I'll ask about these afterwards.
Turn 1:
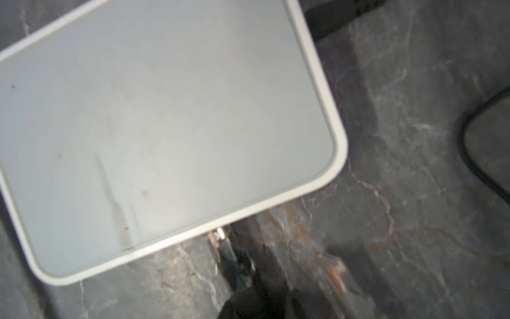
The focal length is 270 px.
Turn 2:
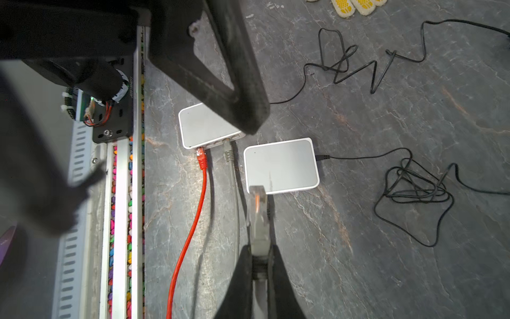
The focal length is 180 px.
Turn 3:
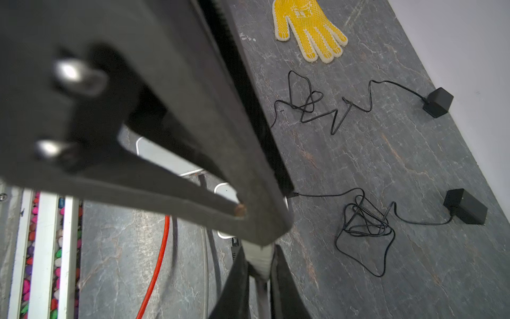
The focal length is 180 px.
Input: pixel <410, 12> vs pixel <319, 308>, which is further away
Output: pixel <410, 12>
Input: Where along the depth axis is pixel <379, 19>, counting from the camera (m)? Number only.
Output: 0.46
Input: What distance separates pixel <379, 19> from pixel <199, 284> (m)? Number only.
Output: 0.66
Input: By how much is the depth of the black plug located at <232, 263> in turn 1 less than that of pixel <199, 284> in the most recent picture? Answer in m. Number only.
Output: 0.15
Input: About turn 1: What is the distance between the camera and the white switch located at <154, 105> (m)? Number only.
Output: 0.08
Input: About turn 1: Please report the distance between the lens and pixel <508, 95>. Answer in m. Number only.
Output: 0.08
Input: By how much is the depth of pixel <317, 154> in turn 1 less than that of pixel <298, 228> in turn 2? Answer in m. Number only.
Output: 0.19
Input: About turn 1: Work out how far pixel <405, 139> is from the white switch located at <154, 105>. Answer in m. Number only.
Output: 0.08
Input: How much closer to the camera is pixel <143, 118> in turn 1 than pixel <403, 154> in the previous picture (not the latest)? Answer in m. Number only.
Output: 0.19
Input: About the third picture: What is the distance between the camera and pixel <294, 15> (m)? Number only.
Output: 0.41
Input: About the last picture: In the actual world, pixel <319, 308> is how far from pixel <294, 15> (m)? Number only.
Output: 0.52
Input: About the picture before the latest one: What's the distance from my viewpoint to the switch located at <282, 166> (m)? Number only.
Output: 0.26
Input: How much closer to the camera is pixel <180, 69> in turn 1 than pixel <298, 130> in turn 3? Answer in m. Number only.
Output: 0.25
